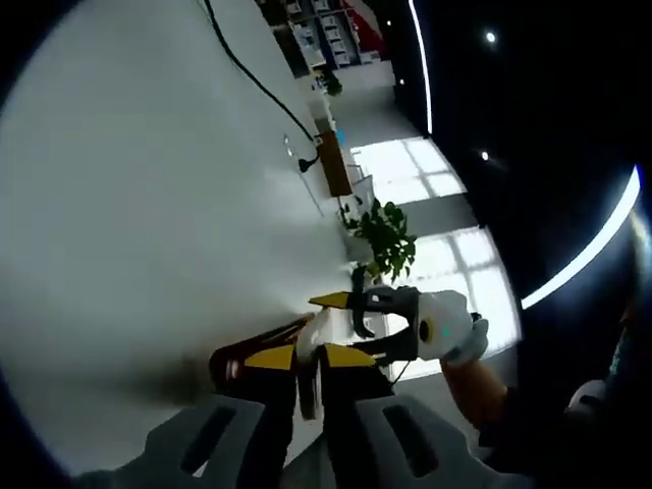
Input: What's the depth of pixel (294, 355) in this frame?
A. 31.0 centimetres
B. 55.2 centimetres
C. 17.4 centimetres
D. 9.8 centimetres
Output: D
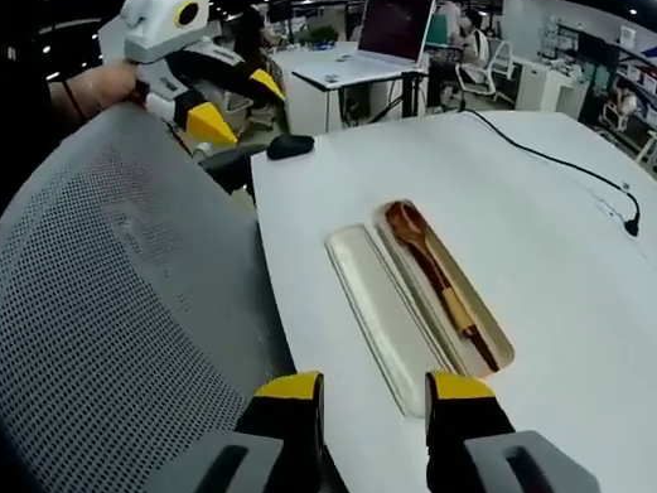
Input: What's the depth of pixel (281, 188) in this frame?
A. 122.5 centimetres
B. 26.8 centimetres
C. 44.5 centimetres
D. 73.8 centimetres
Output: C
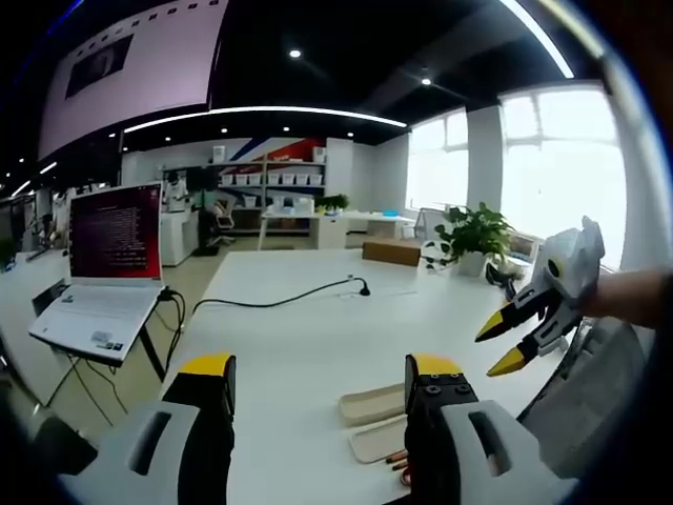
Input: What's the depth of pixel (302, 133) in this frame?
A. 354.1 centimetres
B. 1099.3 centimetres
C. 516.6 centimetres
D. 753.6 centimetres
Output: C
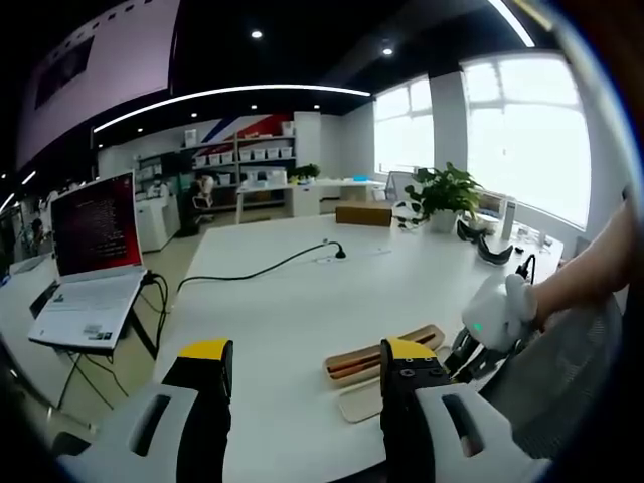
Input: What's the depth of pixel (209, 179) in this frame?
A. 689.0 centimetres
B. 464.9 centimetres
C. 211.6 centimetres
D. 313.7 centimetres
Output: B
